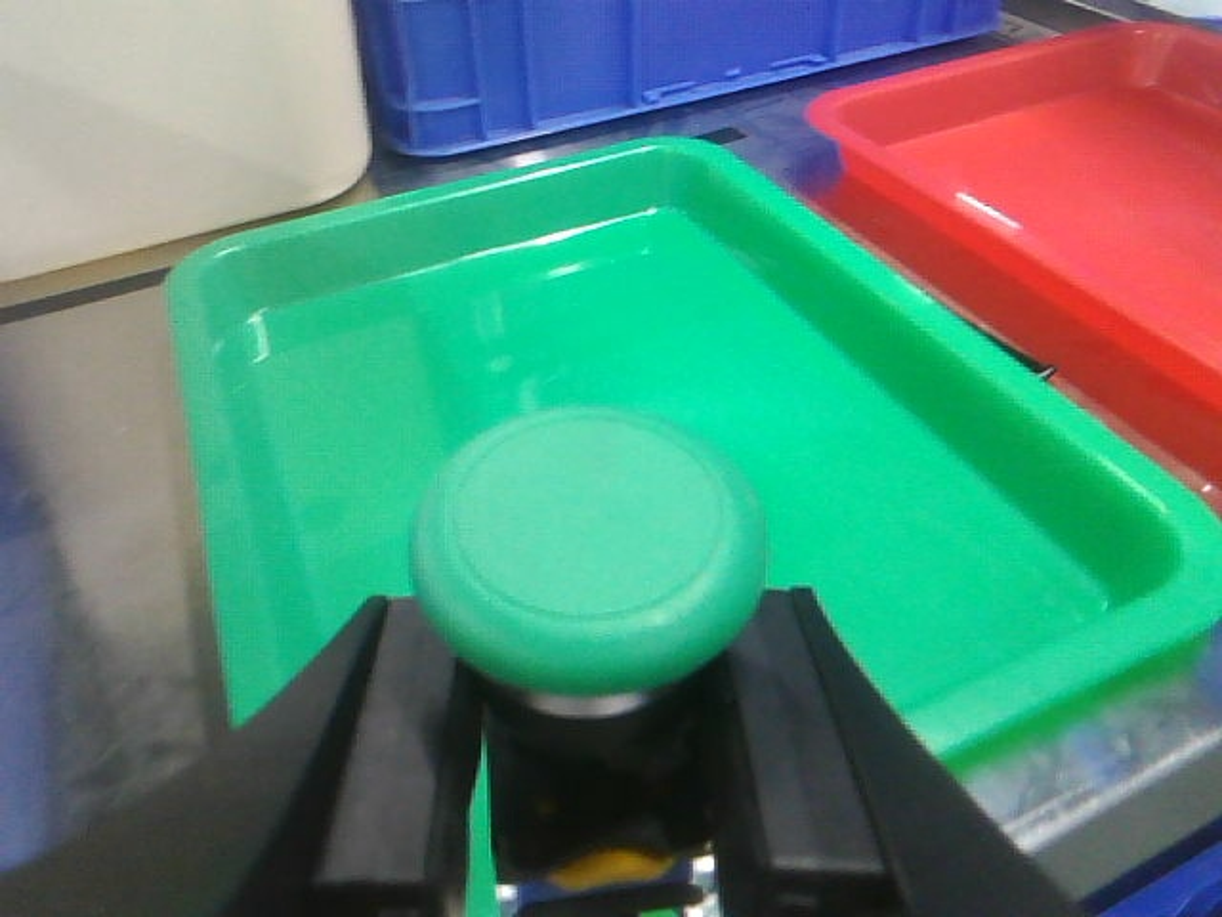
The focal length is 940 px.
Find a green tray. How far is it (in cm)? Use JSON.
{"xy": [995, 553], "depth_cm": 29.0}
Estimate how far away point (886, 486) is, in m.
0.32
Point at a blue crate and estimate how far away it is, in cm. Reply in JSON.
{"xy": [464, 75], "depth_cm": 50.5}
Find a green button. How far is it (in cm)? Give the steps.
Location: (587, 543)
Opposite edges: (413, 552), (764, 552)
Apparent span = 764 − 413 = 351 px
Real span ≈ 3.4 cm
Depth = focal length × real span ÷ apparent span = 940 × 3.4 ÷ 351 = 9.1 cm
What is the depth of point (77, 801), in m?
0.25
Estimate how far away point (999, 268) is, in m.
0.40
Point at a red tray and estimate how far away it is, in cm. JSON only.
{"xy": [1041, 180], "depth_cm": 47.5}
